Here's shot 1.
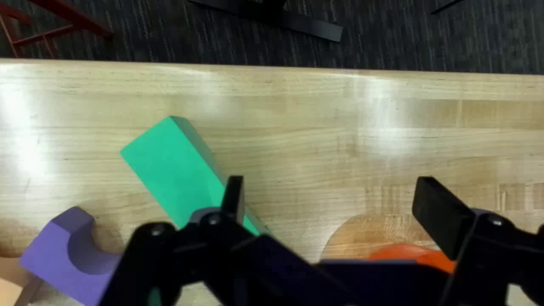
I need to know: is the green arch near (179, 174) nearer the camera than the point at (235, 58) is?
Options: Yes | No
Yes
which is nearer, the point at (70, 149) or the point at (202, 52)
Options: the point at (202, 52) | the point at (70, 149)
the point at (70, 149)
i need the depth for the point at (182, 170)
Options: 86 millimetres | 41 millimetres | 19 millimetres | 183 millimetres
183 millimetres
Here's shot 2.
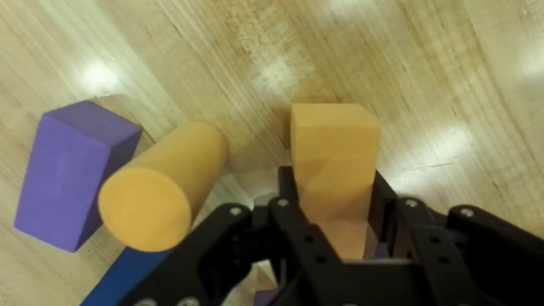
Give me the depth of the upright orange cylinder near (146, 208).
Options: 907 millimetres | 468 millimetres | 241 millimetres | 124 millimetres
124 millimetres
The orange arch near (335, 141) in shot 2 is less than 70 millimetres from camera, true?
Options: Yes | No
No
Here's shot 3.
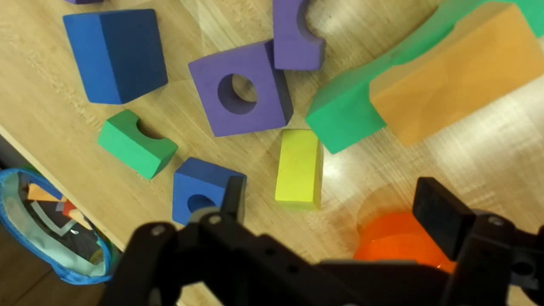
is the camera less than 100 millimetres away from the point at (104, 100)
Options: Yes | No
No
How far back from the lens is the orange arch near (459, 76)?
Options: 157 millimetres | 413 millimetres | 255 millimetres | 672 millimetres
157 millimetres
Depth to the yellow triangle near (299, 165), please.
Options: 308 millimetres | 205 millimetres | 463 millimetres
308 millimetres
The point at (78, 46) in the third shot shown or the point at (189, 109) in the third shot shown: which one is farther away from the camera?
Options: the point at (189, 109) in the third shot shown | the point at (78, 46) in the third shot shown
the point at (189, 109) in the third shot shown
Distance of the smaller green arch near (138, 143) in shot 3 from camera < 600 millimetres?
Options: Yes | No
Yes
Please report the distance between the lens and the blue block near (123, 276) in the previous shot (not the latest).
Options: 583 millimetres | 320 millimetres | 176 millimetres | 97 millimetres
176 millimetres
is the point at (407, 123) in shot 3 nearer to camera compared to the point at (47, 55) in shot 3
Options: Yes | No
Yes
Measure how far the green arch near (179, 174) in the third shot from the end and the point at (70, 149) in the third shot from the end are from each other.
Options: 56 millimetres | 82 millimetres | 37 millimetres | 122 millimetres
122 millimetres
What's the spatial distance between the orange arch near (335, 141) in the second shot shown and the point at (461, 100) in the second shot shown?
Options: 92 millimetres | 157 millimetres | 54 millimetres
92 millimetres
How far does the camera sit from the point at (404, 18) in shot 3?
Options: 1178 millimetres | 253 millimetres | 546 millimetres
253 millimetres
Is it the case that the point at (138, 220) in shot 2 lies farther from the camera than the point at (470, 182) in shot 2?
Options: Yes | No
No
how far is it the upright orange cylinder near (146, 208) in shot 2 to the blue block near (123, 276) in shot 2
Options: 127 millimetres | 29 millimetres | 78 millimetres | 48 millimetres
78 millimetres
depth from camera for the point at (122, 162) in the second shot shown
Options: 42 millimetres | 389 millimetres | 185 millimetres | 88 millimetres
185 millimetres
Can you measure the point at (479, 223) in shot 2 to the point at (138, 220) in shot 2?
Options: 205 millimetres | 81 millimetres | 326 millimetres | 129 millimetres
129 millimetres
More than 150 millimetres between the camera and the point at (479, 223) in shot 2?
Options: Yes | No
No
